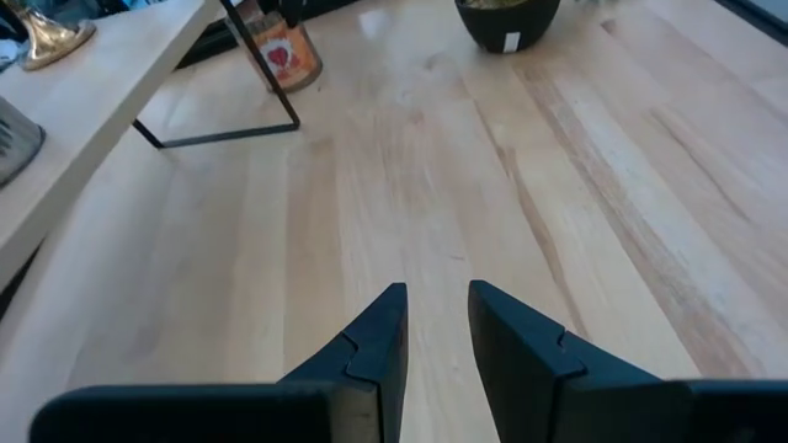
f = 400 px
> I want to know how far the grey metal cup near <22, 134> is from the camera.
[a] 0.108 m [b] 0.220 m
b
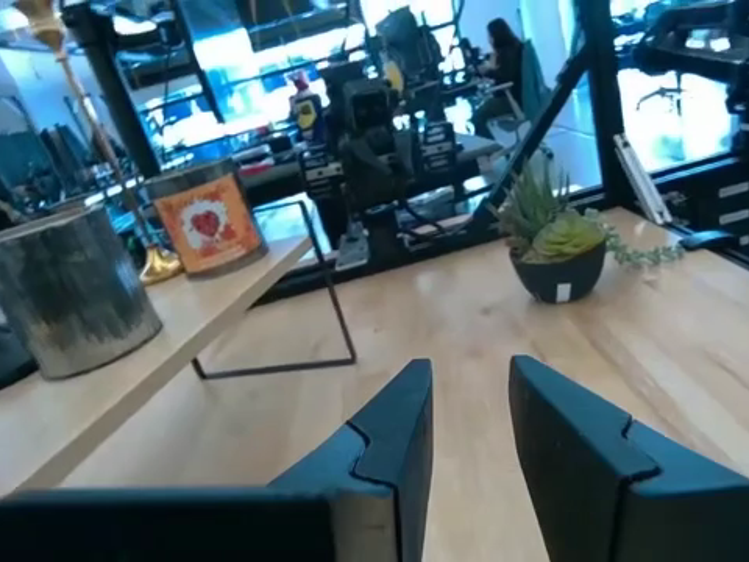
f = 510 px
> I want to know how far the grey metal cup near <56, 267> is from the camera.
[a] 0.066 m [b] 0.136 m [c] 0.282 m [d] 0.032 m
c
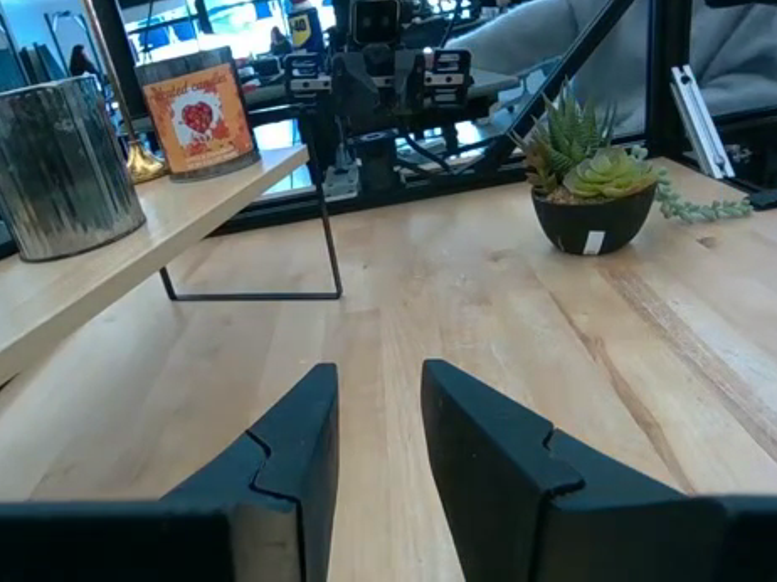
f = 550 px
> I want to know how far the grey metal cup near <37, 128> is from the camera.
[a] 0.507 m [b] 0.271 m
b
